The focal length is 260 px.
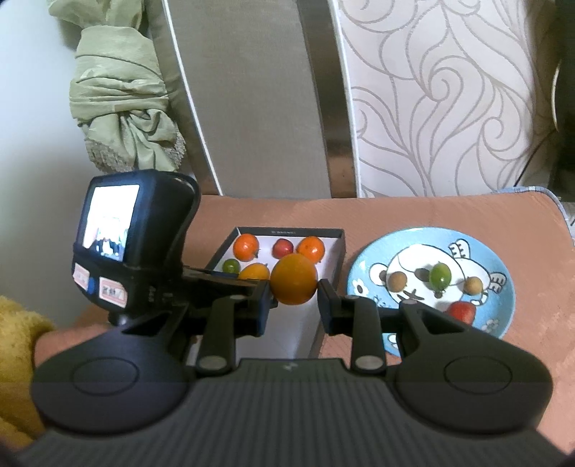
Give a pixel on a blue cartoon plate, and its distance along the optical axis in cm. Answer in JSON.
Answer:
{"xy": [479, 258], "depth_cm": 28.6}

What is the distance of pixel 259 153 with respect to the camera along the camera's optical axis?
57.0 centimetres

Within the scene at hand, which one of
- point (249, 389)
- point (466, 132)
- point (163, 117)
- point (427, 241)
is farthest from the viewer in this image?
point (163, 117)

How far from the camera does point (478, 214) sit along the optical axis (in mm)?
388

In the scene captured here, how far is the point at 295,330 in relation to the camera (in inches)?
11.38

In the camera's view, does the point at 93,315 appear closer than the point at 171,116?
Yes

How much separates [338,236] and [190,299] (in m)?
0.255

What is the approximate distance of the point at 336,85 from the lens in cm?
42.9

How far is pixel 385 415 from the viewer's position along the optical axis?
0.125ft

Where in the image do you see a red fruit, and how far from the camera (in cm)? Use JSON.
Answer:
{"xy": [463, 311], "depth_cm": 22.1}

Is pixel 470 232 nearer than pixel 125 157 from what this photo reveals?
Yes

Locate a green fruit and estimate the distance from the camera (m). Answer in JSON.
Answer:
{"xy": [441, 275], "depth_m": 0.277}

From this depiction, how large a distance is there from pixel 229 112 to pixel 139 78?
21.9 centimetres

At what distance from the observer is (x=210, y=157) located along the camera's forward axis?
611mm

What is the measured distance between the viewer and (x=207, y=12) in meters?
0.399

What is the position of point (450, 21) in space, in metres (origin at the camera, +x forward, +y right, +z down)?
(0.332, 0.304, -0.381)

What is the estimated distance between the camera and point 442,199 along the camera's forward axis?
444mm

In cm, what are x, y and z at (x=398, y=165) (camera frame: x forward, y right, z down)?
(55.0, 23.6, -12.4)

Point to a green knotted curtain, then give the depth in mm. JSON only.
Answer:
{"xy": [122, 93], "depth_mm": 425}

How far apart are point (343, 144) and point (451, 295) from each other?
1.108 feet

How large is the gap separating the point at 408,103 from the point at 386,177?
7.02 inches
